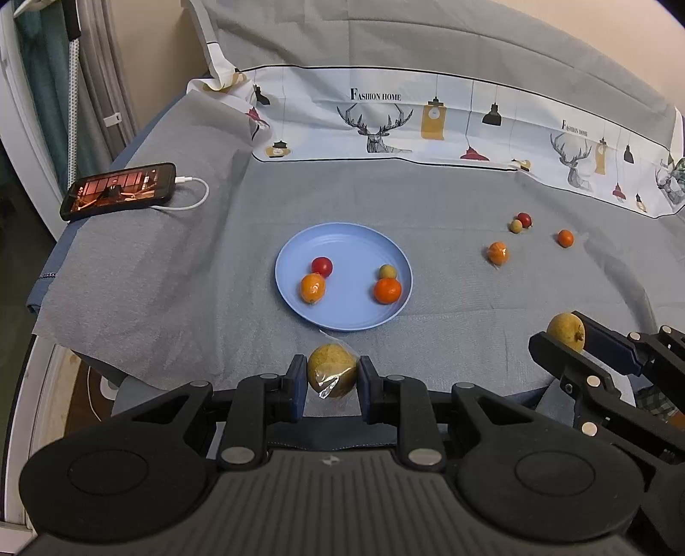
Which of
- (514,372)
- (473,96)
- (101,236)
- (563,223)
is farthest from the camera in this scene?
(473,96)

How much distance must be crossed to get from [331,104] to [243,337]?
581 millimetres

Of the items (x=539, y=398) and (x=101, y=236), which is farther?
(x=539, y=398)

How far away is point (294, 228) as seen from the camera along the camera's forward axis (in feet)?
1.736

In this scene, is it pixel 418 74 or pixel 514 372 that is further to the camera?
pixel 418 74

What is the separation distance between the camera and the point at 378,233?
49.9 cm

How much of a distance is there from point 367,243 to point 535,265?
1.075 ft

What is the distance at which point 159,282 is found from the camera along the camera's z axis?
31.0cm

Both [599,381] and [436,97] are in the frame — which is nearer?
[599,381]

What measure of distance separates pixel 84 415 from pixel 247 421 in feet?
3.441

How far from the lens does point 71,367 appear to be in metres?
0.771

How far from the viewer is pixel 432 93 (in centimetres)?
65.3

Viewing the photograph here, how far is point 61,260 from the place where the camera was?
0.853ft

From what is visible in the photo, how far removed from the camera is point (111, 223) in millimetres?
299

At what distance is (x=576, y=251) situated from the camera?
21.38 inches

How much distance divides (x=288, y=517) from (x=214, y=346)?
1.234 ft

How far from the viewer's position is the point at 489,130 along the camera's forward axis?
0.704 m

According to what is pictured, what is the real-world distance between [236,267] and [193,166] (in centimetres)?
16.8

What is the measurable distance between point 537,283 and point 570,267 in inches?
4.81

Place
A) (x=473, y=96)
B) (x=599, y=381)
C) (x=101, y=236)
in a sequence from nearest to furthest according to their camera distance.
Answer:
(x=599, y=381), (x=101, y=236), (x=473, y=96)

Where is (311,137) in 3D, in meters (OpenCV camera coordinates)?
(-0.055, -0.358, 0.711)

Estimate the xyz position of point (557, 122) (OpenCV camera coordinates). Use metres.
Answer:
(0.634, -0.461, 0.648)

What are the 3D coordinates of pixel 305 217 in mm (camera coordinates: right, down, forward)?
(-51, -120, 550)
